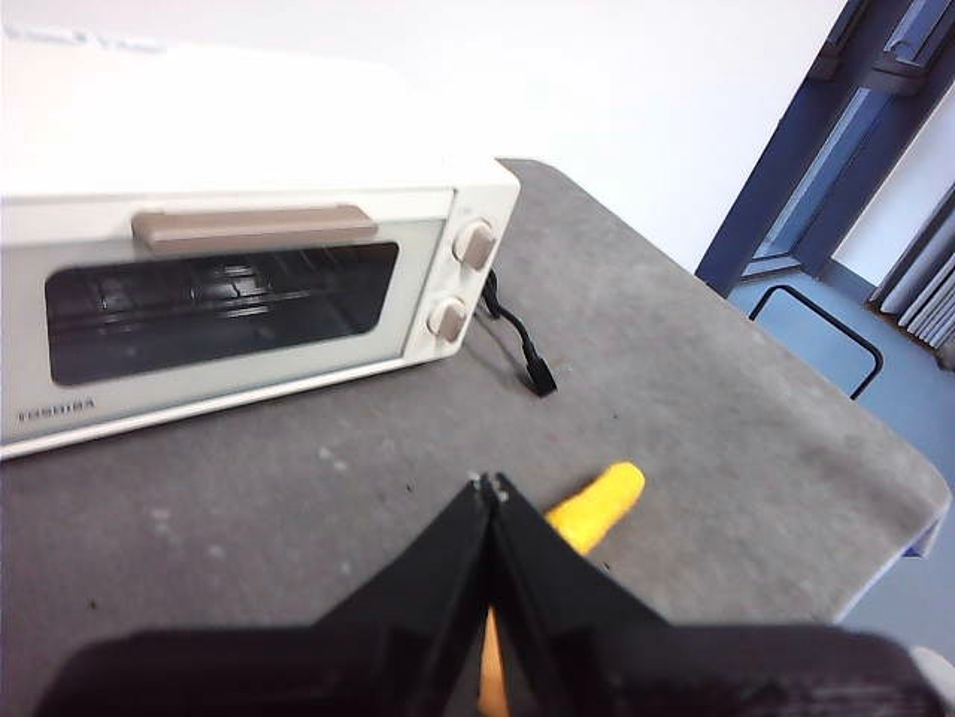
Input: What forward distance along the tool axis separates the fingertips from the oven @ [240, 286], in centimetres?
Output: 31.0 centimetres
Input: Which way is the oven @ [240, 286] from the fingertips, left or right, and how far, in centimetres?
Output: Left 15.7 centimetres
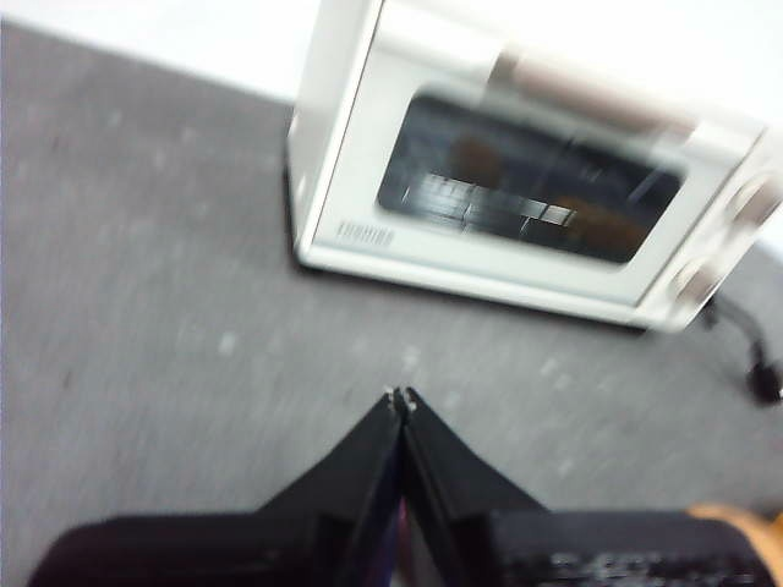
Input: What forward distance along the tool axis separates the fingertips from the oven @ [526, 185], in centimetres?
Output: 28.6 centimetres
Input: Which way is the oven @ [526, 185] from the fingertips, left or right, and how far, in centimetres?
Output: Right 8.7 centimetres
